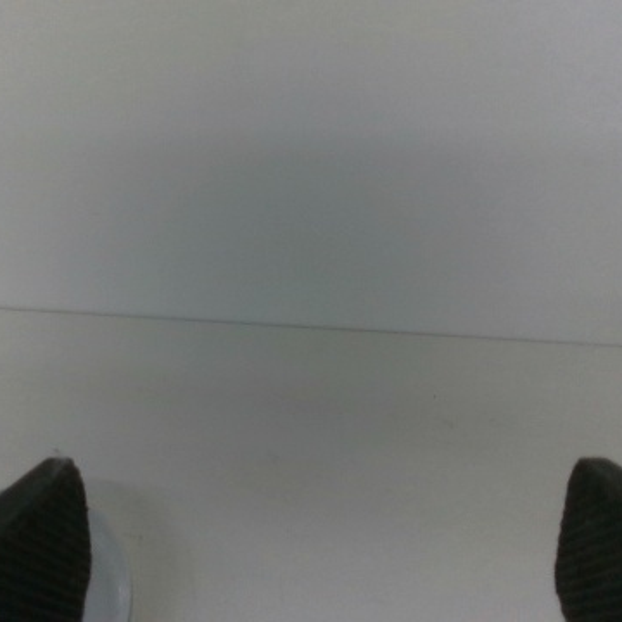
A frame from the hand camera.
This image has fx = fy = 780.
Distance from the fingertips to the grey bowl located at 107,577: 16.8 inches.
